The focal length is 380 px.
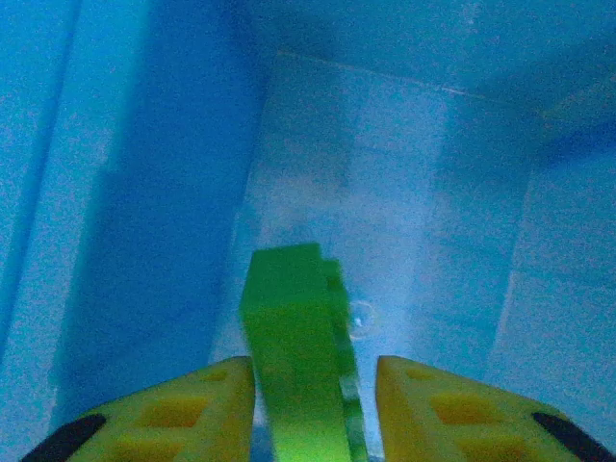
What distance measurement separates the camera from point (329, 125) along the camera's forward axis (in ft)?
0.552

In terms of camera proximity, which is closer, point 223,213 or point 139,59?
point 139,59

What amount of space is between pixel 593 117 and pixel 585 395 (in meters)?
0.096

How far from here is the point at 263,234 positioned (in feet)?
0.555

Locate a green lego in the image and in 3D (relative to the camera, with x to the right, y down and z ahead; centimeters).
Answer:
(294, 356), at (-0.3, 2.4, 7.4)

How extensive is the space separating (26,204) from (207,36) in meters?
0.057

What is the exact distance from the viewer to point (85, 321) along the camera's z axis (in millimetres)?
65

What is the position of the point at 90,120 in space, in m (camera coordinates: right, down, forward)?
(-0.036, -0.019, 0.062)

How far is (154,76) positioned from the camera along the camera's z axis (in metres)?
0.070

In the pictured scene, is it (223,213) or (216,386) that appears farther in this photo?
(223,213)

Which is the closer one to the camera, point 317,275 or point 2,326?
point 2,326

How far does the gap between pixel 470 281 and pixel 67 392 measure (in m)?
0.155

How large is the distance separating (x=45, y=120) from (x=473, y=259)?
162mm

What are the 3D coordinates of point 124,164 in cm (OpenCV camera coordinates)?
(-3.3, -1.3, 6.7)

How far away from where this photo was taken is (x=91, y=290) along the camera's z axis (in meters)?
0.065

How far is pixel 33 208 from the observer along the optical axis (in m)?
0.061

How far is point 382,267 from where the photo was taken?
169 millimetres

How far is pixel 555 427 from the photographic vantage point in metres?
0.058
